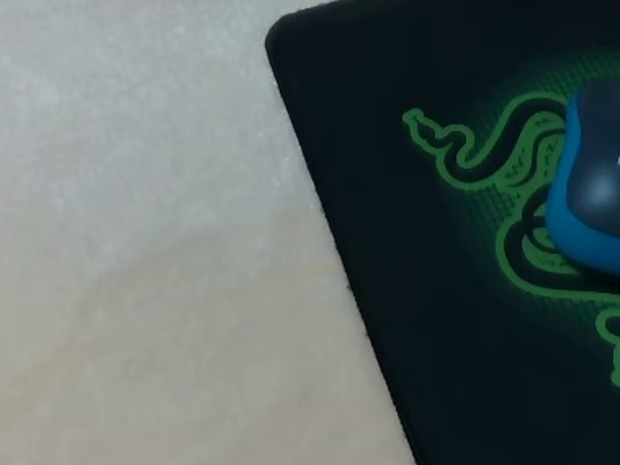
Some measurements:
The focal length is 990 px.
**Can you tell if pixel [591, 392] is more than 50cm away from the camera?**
no

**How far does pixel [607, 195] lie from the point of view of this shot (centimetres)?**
36.2

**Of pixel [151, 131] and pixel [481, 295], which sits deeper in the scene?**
pixel [151, 131]

